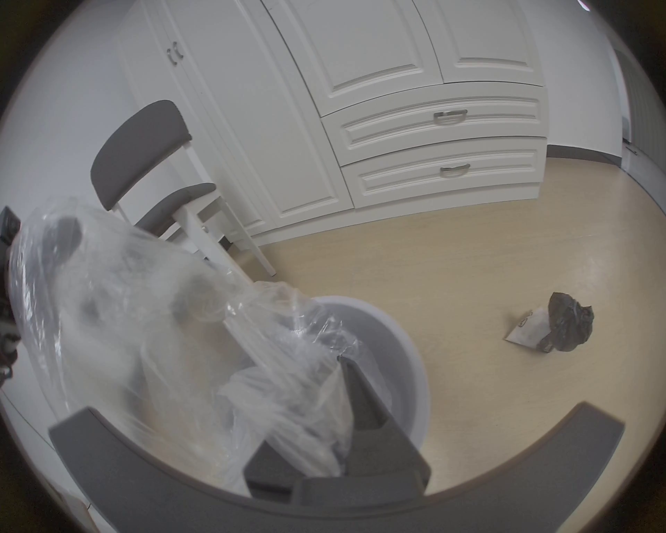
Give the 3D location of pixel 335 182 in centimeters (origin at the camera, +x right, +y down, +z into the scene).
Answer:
(1.2, -32.1, 64.4)

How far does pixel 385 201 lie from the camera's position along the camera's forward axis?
2.179ft

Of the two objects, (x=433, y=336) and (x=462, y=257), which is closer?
(x=433, y=336)

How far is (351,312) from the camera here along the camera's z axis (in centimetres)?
20.8

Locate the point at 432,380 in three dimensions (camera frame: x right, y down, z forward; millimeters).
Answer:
(197, 224, 291)

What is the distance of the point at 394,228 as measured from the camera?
66.1cm

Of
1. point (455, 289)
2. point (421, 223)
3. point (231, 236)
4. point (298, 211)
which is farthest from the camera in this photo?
point (231, 236)

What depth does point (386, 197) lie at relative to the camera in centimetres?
64.9

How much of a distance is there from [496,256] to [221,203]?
859 mm

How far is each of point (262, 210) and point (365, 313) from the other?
78.6cm

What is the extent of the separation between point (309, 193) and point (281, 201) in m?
0.143

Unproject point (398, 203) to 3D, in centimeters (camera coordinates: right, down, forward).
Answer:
(25.8, -24.9, 66.5)

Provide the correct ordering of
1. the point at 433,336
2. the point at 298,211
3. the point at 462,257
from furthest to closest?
1. the point at 298,211
2. the point at 462,257
3. the point at 433,336

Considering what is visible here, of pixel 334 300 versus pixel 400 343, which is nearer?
pixel 400 343

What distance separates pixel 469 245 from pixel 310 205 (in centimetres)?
61.7

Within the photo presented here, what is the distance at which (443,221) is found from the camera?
1.916ft

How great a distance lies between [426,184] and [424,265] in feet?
1.026

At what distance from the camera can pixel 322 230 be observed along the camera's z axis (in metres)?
0.841

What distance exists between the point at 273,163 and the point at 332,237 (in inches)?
15.45

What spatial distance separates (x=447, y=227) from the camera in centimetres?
55.5

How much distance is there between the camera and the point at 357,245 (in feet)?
2.225

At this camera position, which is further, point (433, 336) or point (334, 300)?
point (433, 336)

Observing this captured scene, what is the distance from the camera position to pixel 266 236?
37.05 inches
